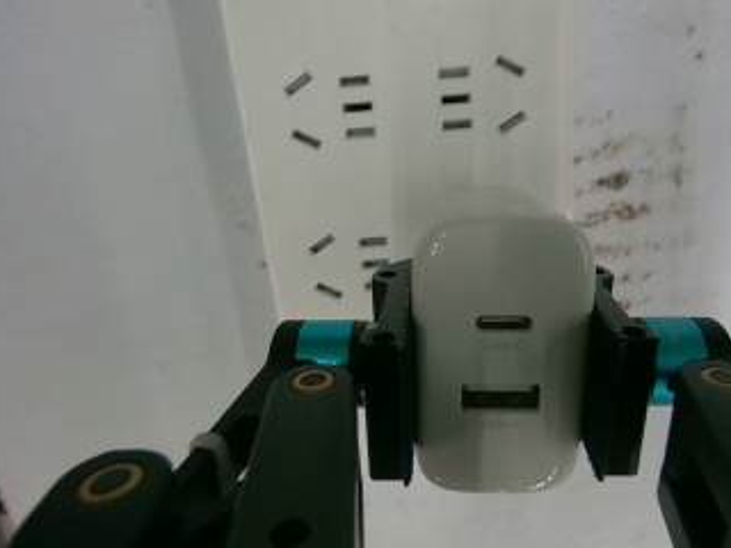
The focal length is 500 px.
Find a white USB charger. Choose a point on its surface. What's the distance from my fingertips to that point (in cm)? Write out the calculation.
Where the fingertips would meet: at (474, 302), depth ~ 11.2 cm
White USB charger: at (501, 366), depth ~ 8.8 cm
Ahead = object depth - fingertip depth = 8.8 - 11.2 = -2.4 cm
Right of the fingertips ~ 0.3 cm
Down from the fingertips ~ 1.0 cm
Total distance = sqrt(ahead**2 + right**2 + down**2) = sqrt((-2.4)**2 + 0.3**2 + 1.0**2) = 2.6 cm
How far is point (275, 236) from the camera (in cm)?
13.7
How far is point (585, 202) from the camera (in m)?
0.164
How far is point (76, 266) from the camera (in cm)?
16.8
